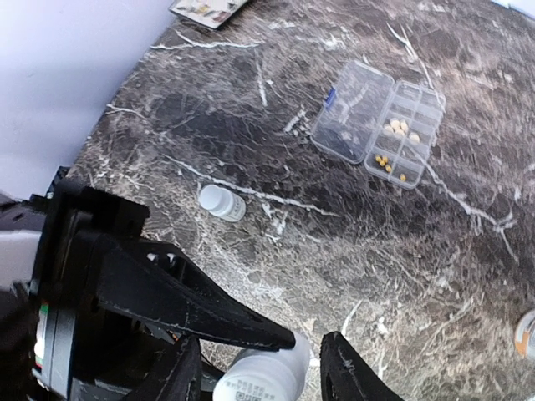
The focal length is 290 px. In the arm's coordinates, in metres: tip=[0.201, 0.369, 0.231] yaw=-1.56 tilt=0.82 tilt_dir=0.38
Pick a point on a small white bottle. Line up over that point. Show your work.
Small white bottle: at (223, 204)
Where the gripper would land: (260, 346)
Offset right in the picture: about -0.108 m
Offset up in the picture: about 0.112 m
Picture right, in the arm's axes = (cos(yaw), sin(yaw)) = (cos(-1.56), sin(-1.56)) = (0.011, -1.000)
Picture up, in the arm's axes = (-sin(yaw), cos(yaw)) = (1.000, 0.011)
Move = offset right * picture right + offset up * picture up = -0.108 * (0.011, -1.000) + 0.112 * (1.000, 0.011) = (0.111, 0.109) m
Target = tip + move = (0.201, 0.369) + (0.111, 0.109) = (0.312, 0.478) m
Distance to move = sqrt(0.111^2 + 0.109^2) = 0.156 m
Lined up before the move (within 0.02 m)? 0.156 >= 0.02, so no
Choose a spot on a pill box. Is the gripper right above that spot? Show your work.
Pill box: at (366, 99)
Where the gripper would land: (260, 346)
Offset right in the picture: about 0.064 m
Offset up in the picture: about 0.243 m
Picture right, in the arm's axes = (cos(yaw), sin(yaw)) = (cos(-1.56), sin(-1.56)) = (0.011, -1.000)
Picture up, in the arm's axes = (-sin(yaw), cos(yaw)) = (1.000, 0.011)
Move = offset right * picture right + offset up * picture up = 0.064 * (0.011, -1.000) + 0.243 * (1.000, 0.011) = (0.244, -0.061) m
Target = tip + move = (0.201, 0.369) + (0.244, -0.061) = (0.445, 0.308) m
Distance to move = sqrt(0.244^2 + (-0.061)^2) = 0.252 m
Lined up (within 0.02 m)? 0.252 >= 0.02, so no
